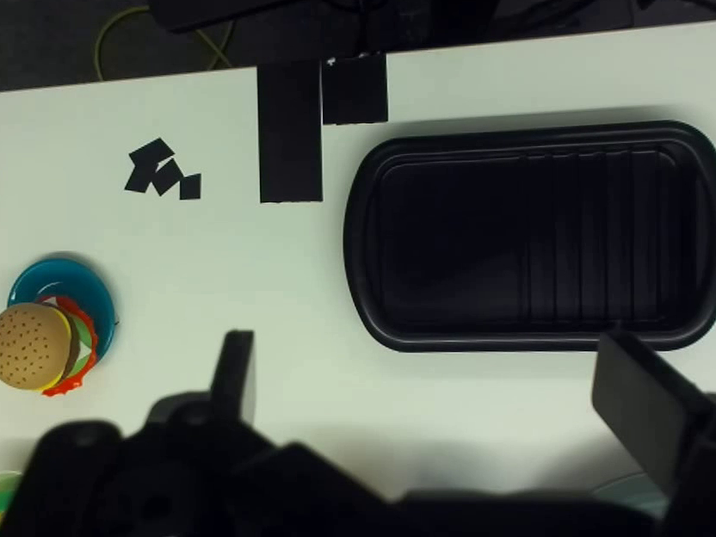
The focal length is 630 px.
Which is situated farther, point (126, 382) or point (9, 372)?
point (126, 382)

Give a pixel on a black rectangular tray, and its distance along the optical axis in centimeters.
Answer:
[452, 245], 47.0 centimeters

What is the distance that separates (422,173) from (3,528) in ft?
1.344

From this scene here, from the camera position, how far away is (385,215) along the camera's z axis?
47.2 centimetres

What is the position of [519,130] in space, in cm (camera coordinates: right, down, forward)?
(11.3, -9.8, 46.0)

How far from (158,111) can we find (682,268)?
397 mm

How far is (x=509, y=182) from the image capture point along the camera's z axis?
1.516ft

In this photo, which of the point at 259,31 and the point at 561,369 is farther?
the point at 259,31

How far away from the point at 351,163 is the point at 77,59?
1.062 metres

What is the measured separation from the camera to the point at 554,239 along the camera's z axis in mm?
462

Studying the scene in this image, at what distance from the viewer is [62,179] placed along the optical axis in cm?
49.8

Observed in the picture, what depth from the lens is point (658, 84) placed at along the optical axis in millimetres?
449

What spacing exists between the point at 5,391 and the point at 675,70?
57.3 centimetres

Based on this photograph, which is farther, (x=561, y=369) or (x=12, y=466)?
(x=12, y=466)

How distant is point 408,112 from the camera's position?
467mm

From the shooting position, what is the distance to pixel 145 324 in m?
0.502

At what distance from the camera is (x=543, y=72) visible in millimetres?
456

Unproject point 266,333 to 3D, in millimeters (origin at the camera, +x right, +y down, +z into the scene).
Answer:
(-73, 51, 493)
